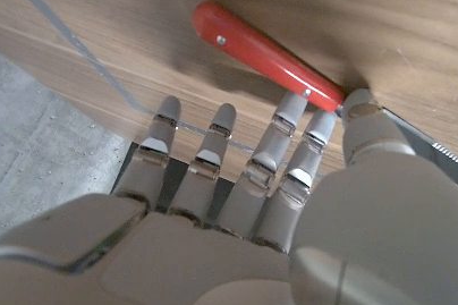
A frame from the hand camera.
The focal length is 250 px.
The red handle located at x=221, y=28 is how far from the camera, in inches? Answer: 5 in
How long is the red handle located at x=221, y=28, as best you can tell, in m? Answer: 0.08 m
